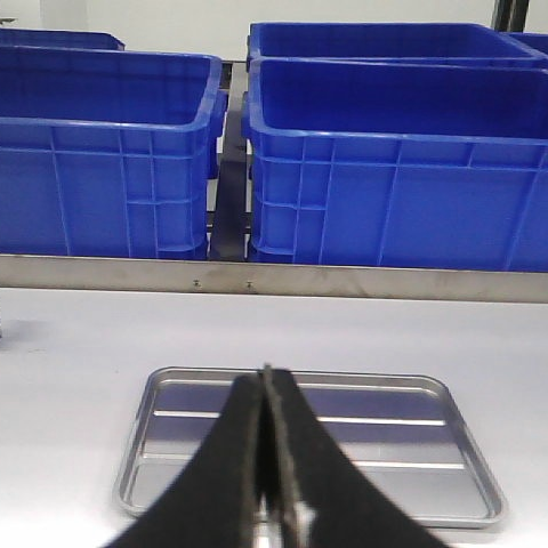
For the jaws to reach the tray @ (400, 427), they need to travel 103 mm right, 189 mm down and 249 mm forward.
